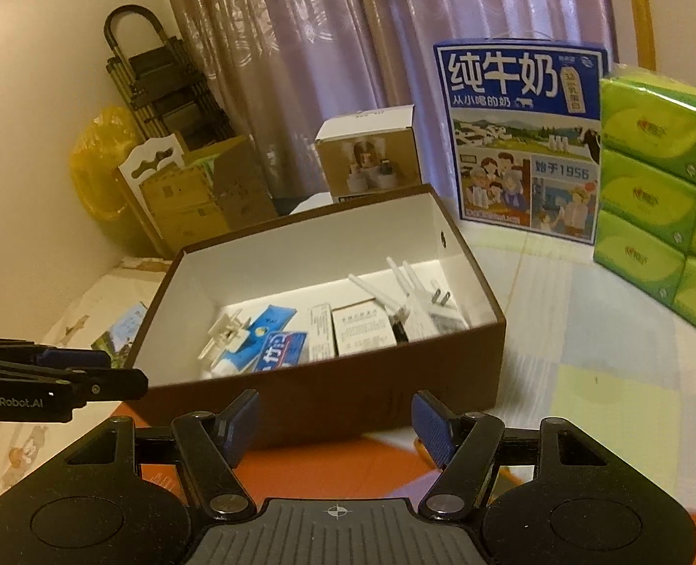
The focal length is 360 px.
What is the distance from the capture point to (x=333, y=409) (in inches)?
11.57

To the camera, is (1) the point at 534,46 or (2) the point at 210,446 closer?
(2) the point at 210,446

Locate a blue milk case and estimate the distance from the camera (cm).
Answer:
(525,135), 41.6 cm

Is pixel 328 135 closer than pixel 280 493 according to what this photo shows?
No

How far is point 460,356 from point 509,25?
124.3cm

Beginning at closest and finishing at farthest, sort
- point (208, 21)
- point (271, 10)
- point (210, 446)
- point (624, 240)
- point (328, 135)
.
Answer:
point (210, 446) < point (624, 240) < point (328, 135) < point (271, 10) < point (208, 21)

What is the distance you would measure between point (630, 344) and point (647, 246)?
118 mm

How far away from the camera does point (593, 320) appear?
35.4 centimetres

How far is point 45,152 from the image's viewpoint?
1.100 metres

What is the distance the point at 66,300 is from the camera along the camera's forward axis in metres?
1.322

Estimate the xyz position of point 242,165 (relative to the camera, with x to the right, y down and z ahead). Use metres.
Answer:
(-0.362, -0.409, 1.199)

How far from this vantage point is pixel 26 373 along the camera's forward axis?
0.125 meters

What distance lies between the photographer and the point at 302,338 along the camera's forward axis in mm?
402

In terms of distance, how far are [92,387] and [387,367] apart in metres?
0.197

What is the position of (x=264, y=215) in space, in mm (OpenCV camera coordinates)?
(-309, -254, 1336)

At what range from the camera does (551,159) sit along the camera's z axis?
41.3 cm

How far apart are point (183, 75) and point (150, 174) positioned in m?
0.712

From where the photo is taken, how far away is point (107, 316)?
118.0 centimetres
